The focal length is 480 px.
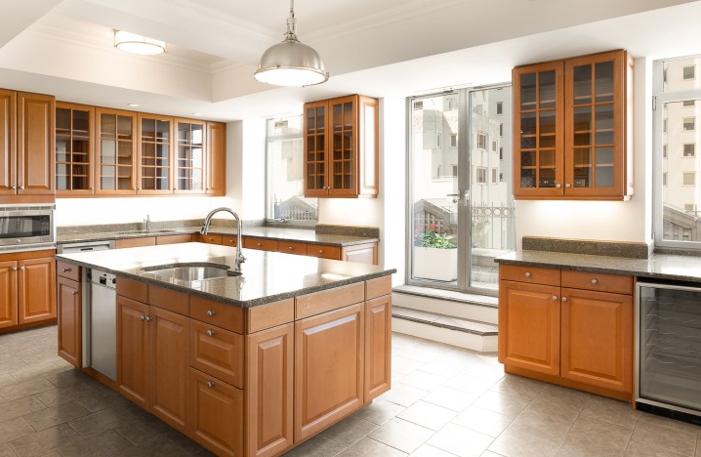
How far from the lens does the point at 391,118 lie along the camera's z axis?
5.30 m

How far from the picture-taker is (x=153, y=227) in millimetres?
6586

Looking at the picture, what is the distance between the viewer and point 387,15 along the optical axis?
372cm

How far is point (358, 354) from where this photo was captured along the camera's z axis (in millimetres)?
2982

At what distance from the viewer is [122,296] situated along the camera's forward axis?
3.12 meters

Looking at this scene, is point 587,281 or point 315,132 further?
point 315,132

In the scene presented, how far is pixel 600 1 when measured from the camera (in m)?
2.77

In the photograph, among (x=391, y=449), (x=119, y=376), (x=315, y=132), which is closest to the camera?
(x=391, y=449)

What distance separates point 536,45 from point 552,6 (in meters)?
0.36

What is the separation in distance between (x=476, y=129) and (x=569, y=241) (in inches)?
61.3

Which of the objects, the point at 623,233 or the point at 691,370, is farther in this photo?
the point at 623,233

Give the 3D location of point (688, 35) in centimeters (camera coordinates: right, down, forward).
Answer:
(222, -127, 305)

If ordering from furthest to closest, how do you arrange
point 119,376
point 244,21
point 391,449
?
point 244,21
point 119,376
point 391,449

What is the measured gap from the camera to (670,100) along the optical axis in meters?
3.70

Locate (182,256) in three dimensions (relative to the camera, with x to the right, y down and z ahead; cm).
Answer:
(-126, 20, 363)

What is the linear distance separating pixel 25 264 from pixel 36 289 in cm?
29

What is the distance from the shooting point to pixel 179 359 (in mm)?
2708

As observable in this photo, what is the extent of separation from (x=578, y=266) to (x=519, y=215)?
1.05 metres

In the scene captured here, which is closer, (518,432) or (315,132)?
(518,432)

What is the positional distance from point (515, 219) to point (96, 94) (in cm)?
452

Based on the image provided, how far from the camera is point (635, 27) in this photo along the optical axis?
115 inches

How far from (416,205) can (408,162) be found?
51 centimetres

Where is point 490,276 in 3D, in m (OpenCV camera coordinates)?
(1.45, 0.49, 4.94)
